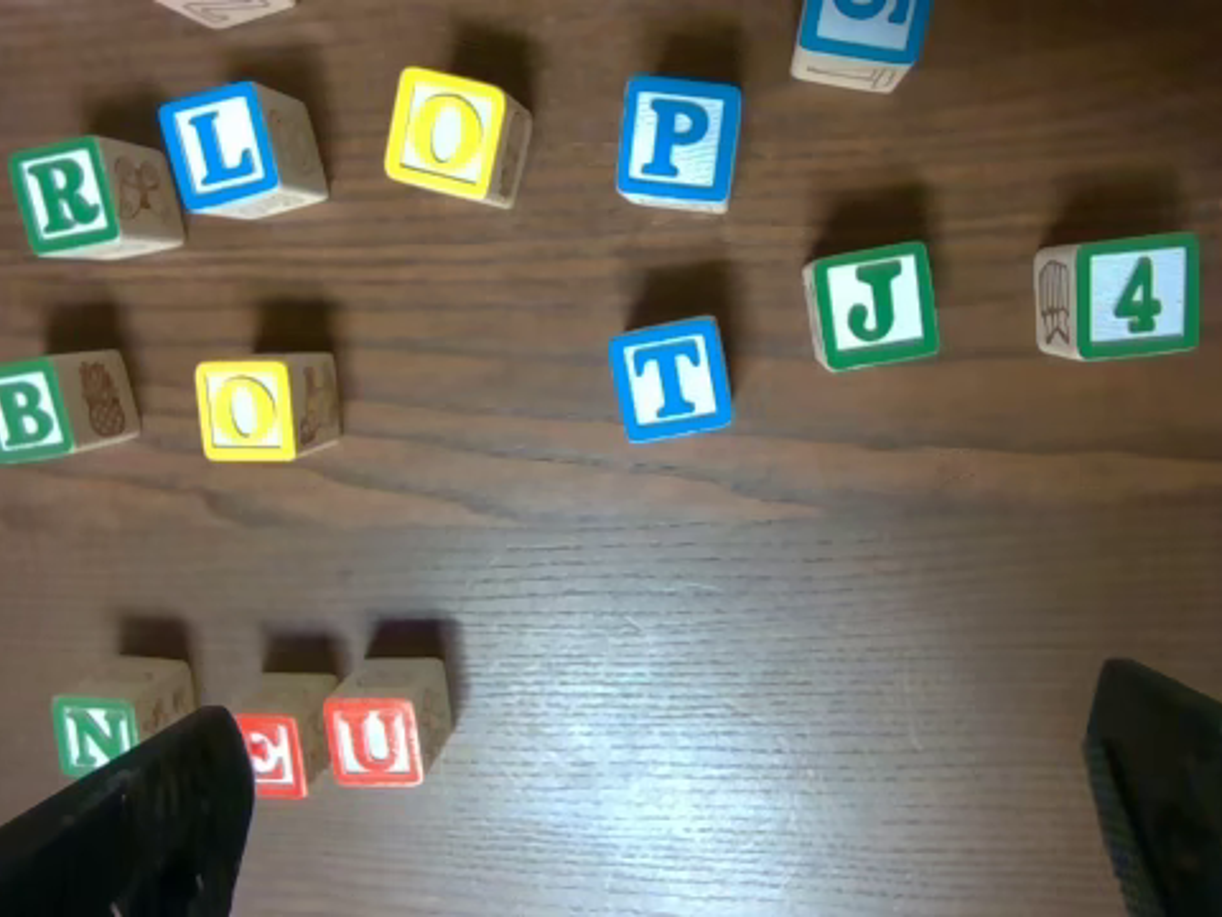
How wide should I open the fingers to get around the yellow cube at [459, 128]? 0.038 meters.
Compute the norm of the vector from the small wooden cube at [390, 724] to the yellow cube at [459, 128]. 0.179 meters.
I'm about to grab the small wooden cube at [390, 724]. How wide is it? 0.041 meters.
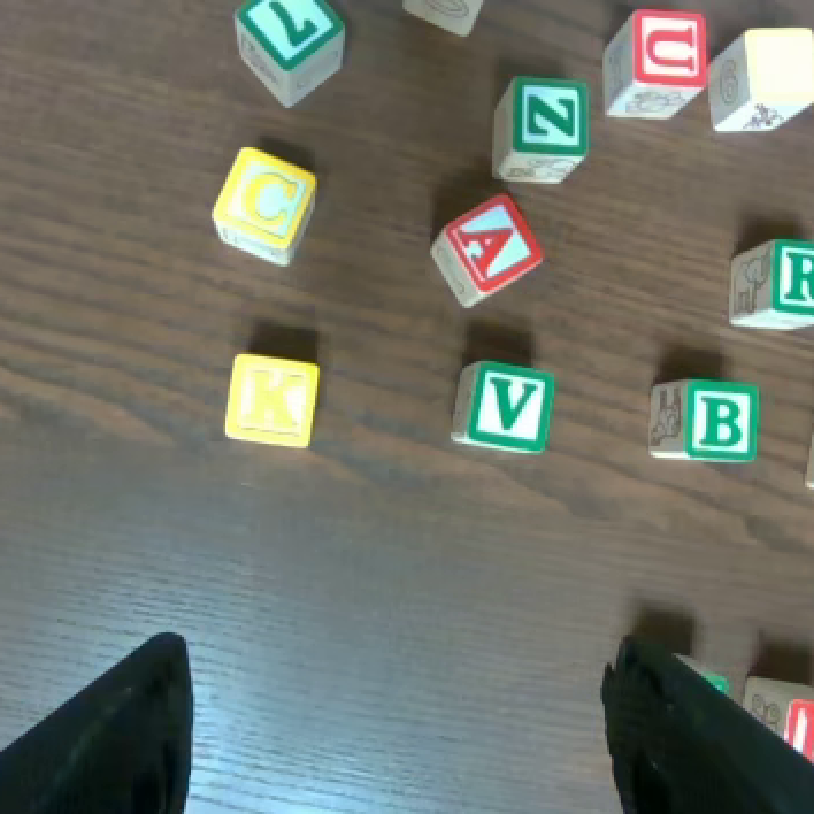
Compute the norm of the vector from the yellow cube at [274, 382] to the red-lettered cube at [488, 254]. 0.092 meters.
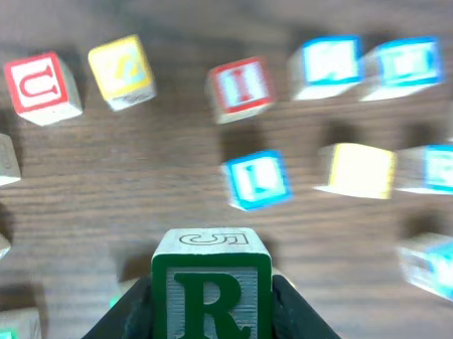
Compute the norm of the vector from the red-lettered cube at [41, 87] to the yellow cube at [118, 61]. 0.046 meters.
